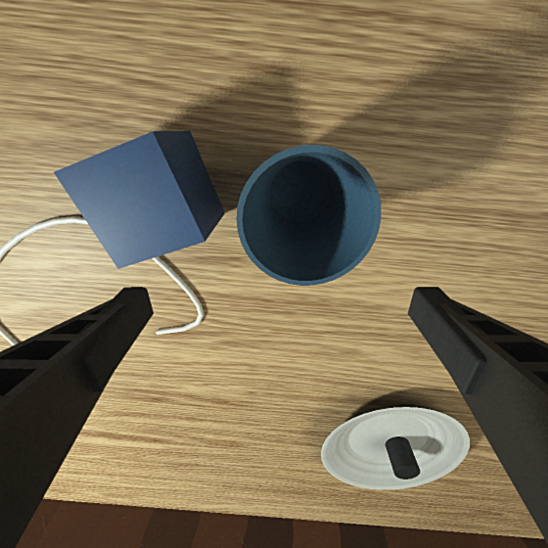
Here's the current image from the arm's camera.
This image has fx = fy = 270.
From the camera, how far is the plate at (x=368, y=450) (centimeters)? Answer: 35.3 cm
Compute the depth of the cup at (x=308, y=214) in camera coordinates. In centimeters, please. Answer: 20.9 cm
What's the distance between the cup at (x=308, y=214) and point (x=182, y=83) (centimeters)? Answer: 12.1 cm
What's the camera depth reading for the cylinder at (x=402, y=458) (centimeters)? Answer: 31.5 cm
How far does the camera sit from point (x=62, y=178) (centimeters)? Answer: 14.7 cm
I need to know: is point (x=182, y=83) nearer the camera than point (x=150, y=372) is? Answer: yes
